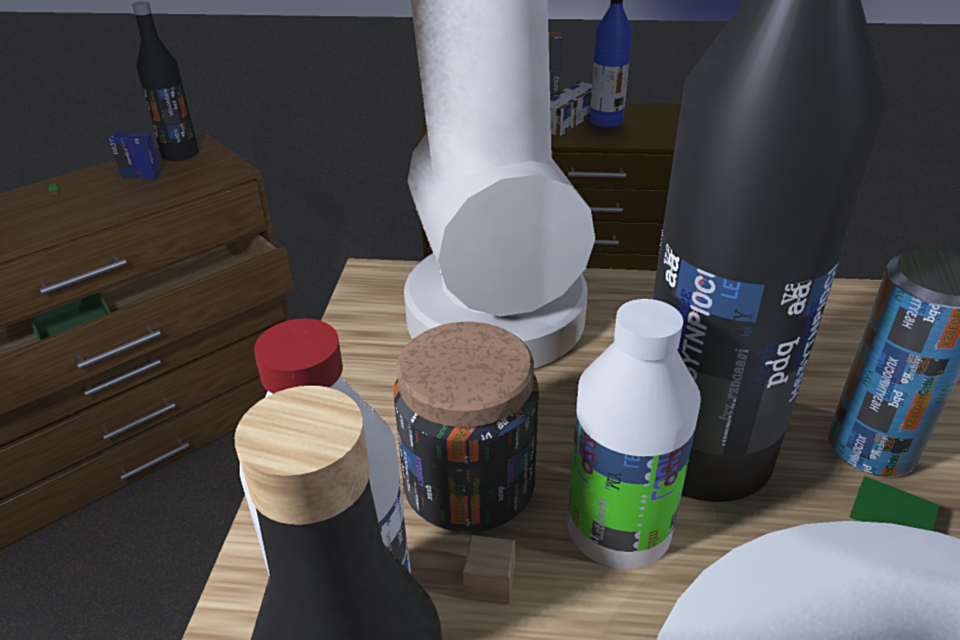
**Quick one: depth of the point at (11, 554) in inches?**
60.4

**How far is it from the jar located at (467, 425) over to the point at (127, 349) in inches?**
48.3

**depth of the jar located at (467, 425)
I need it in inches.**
15.3

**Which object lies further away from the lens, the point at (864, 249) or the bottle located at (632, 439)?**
point at (864, 249)

